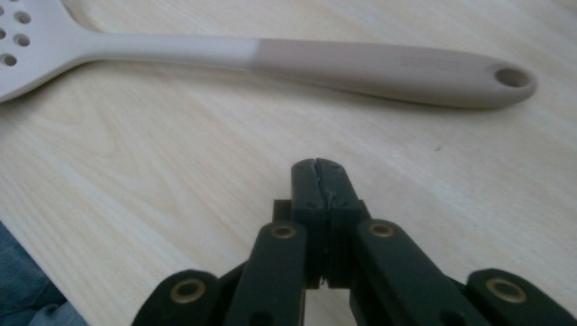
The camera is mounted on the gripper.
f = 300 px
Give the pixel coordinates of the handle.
(381, 64)
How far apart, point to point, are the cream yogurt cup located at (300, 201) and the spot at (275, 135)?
I can't find the cream yogurt cup in this picture.
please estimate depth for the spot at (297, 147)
That's 14.7 cm.
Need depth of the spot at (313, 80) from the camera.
Roughly 14.2 cm from the viewpoint.
